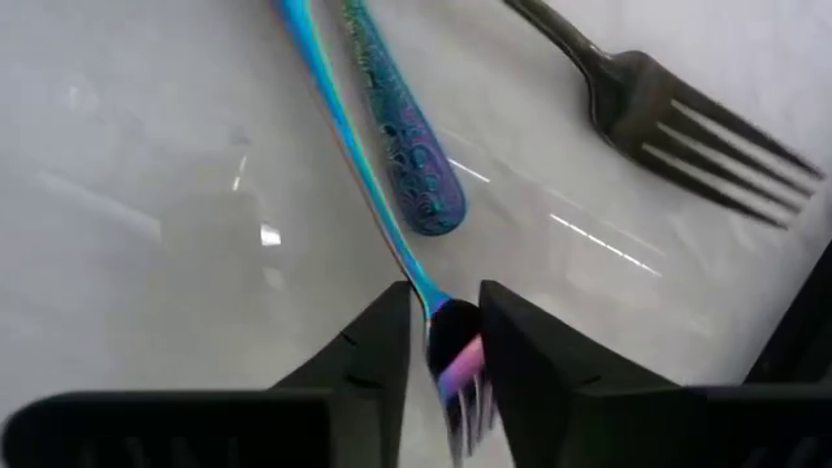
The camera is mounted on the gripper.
Give the horizontal offset in the image from the fingertips to the black fork at pixel (676, 111). Give it in cm.
Answer: Around 7.1 cm right.
How much up-down offset separates the black fork at pixel (676, 111) from the TCP's approach line in the tool frame (cm)?
Answer: Shift 4.5 cm up to line up.
What's the along-axis gap between the gripper tips and the black fork at pixel (676, 111) (cm)?
Answer: Approximately 4.0 cm.
